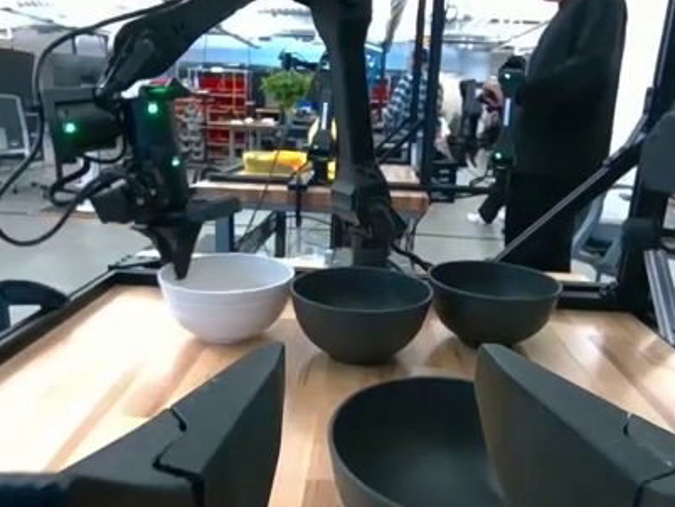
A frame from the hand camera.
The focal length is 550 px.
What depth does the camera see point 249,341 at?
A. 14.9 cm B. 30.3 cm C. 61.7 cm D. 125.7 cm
C
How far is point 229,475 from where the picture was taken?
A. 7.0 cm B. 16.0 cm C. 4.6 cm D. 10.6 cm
A
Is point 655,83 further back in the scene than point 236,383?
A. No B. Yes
B
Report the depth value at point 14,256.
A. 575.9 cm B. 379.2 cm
B
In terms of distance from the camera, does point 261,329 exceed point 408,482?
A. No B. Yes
B
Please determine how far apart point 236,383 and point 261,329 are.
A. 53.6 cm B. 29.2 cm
A
